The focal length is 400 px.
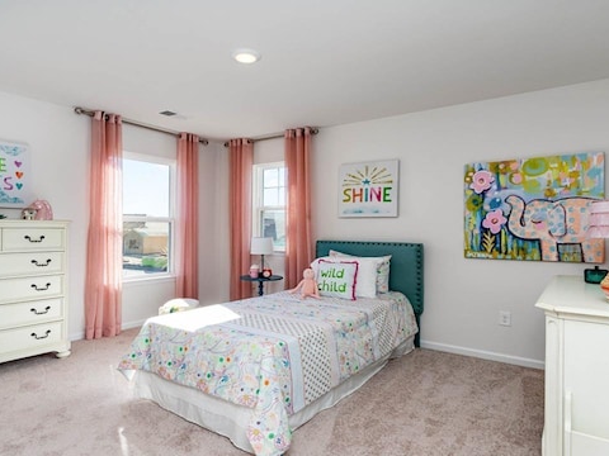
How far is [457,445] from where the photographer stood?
7.02 ft

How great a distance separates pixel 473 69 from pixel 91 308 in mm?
3959

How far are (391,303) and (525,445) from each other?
4.72 feet

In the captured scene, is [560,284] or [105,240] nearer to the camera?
[560,284]

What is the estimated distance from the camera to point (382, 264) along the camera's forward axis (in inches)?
147

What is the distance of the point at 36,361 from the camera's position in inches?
132

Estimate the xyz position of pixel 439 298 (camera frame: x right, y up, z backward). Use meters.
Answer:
(1.26, -0.66, -3.80)

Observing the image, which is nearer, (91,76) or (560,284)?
(560,284)

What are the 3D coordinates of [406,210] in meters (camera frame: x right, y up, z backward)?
(1.00, 0.17, -3.99)

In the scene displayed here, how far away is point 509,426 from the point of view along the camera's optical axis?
7.69 ft

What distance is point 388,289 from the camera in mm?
3899

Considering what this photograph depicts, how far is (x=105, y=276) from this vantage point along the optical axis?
4.04m

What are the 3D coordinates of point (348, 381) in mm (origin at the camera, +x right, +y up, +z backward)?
(301, -1062, -2788)

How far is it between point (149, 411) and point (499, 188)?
124 inches

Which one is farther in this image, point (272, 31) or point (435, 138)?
point (435, 138)

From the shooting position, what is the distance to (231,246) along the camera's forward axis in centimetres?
518

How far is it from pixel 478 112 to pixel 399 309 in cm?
189

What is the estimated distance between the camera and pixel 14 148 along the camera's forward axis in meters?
3.50

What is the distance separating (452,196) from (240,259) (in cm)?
264

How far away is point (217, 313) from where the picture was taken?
9.34 ft

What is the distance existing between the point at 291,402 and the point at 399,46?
2.21 metres

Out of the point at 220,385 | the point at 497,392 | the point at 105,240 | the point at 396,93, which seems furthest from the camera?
the point at 105,240

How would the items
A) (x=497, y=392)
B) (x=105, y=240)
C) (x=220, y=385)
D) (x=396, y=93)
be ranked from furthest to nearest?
(x=105, y=240) → (x=396, y=93) → (x=497, y=392) → (x=220, y=385)
